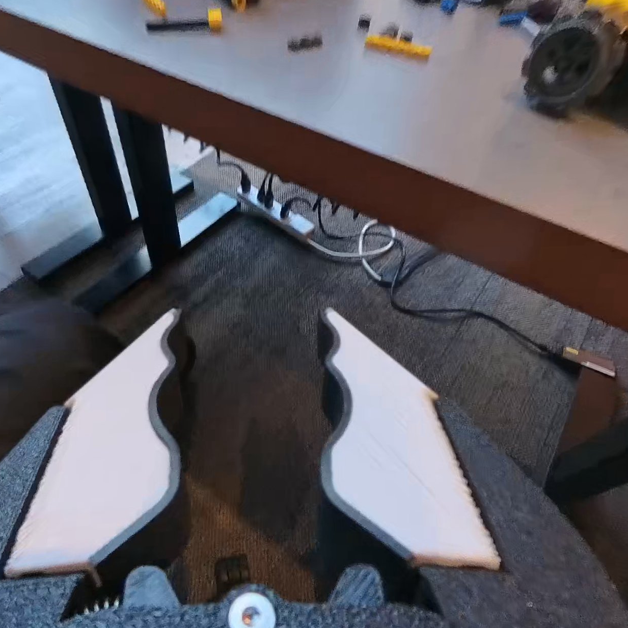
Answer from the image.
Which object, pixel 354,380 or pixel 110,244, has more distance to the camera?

pixel 110,244

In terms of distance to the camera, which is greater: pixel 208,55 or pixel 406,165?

pixel 208,55

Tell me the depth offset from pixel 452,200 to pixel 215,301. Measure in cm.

about 82.0 centimetres

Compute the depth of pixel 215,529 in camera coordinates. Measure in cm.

about 67.6 centimetres

